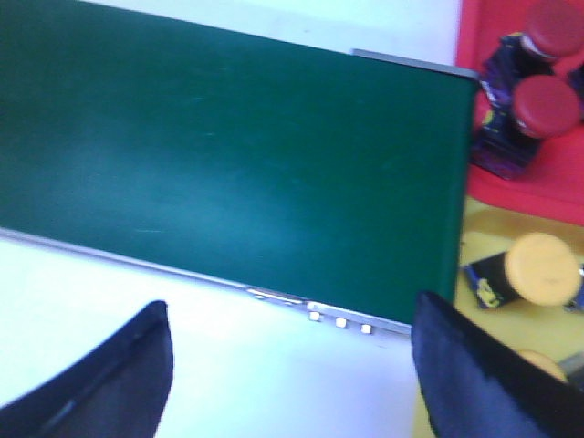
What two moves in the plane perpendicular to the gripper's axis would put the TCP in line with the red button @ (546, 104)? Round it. Correction is 6 inches to the right and 1 inch up.
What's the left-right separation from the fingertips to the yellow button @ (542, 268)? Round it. It's 5 inches to the right.
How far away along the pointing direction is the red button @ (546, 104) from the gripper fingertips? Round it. Close to 6 inches.
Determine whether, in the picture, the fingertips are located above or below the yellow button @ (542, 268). In the picture, the fingertips are below the yellow button @ (542, 268).
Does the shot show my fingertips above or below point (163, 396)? In the shot, the fingertips are above point (163, 396).
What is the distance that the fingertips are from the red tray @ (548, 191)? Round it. Distance is 11 inches.
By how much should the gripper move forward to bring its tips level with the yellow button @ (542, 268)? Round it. 4 inches from the fingertips.
